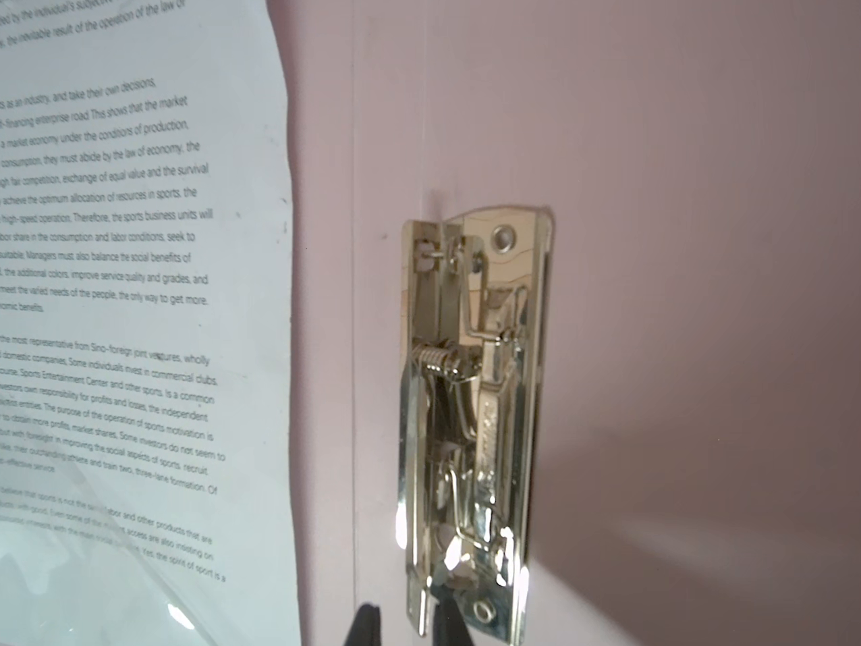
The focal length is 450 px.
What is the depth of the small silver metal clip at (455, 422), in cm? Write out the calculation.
True size ≈ 3.2 cm
Edges: (400, 419), (534, 428)
Size in the image = √((534 − 400)² + (428 − 419)²) = 134 px
Depth = focal length × true size / size in the image = 450 × 3.2 / 134 = 10.7 cm
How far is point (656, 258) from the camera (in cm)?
8.1
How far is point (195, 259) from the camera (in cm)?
14.0
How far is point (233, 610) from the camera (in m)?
0.160
